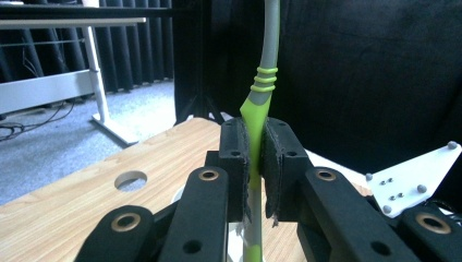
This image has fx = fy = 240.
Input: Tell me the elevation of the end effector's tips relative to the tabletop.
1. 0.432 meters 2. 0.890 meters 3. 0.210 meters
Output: 3
